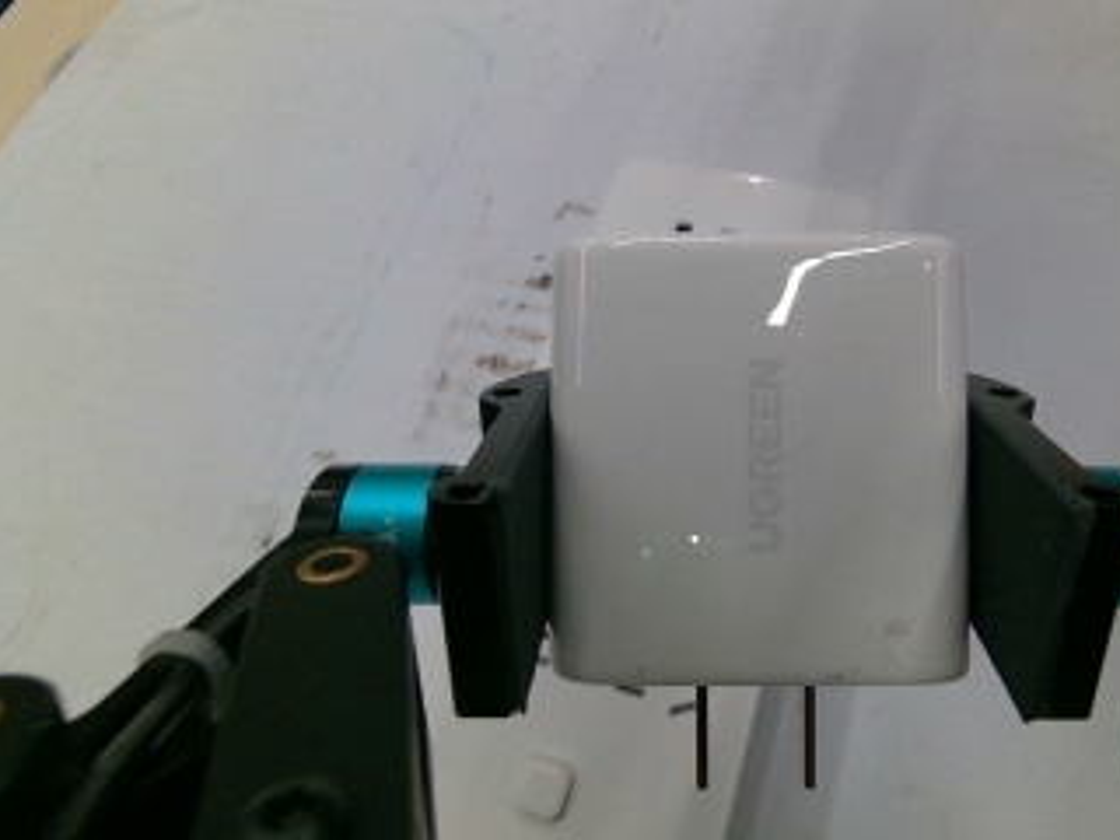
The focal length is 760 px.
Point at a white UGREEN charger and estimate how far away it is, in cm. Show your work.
Location: (757, 376)
Opposite edges: (554, 460), (964, 460)
Apparent size = 964 − 554 = 410 px
Actual size ≈ 4.7 cm
Distance from the camera = focal length × actual size ÷ apparent size = 760 × 4.7 ÷ 410 = 8.7 cm
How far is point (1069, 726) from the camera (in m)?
0.194
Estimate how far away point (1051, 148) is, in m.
0.289
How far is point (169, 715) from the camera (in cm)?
6.2
